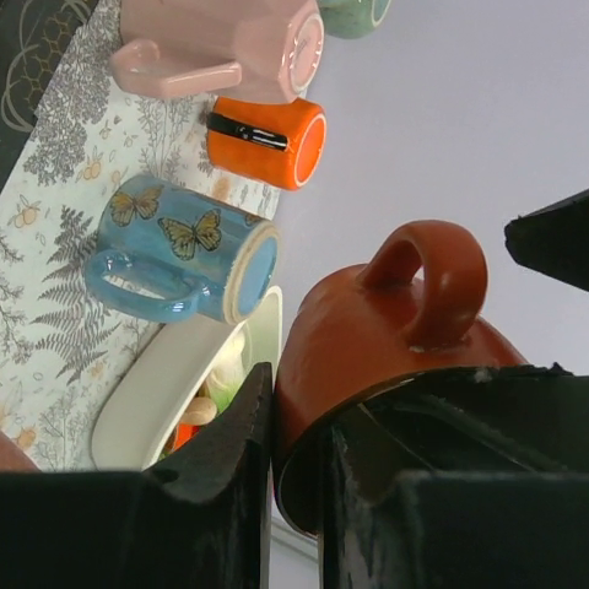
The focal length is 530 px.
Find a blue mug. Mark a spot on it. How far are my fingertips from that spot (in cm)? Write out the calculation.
Where the fingertips would meet: pixel (294, 366), depth ≈ 14.9 cm
Blue mug: pixel (185, 248), depth ≈ 36.9 cm
Ahead = object depth - fingertip depth = 36.9 - 14.9 = 22.0 cm
Right of the fingertips ≈ -7.6 cm
Down from the fingertips ≈ -5.4 cm
Distance = √(ahead² + right² + down²) = √(22.0² + (-7.6)² + (-5.4)²) = 23.9 cm
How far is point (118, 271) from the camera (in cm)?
37.7
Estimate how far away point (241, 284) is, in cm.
37.1
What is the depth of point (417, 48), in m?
0.621
